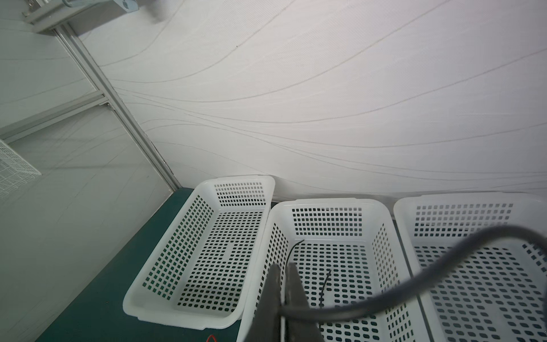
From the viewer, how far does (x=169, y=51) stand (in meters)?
0.440

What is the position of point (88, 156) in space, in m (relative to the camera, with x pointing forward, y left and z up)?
(0.571, 0.581, 0.025)

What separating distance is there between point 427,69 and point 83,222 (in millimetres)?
907

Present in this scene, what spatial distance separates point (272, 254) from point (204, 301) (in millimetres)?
201

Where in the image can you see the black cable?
(385, 298)

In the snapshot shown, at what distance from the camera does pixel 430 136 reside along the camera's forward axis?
36.3cm

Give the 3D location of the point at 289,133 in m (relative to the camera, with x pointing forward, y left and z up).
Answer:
(0.465, -0.017, 0.073)

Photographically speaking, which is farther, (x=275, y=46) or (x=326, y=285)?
(x=326, y=285)

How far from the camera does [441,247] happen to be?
0.416m

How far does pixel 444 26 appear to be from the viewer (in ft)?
0.876

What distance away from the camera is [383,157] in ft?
1.383

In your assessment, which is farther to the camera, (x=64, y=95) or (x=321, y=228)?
(x=64, y=95)

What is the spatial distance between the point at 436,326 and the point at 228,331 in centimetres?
36.4

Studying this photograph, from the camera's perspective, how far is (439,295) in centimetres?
35.5

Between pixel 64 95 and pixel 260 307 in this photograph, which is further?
pixel 64 95

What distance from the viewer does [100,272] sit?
57.7 cm

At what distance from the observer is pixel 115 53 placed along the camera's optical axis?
0.499m

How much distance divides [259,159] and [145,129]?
0.441m
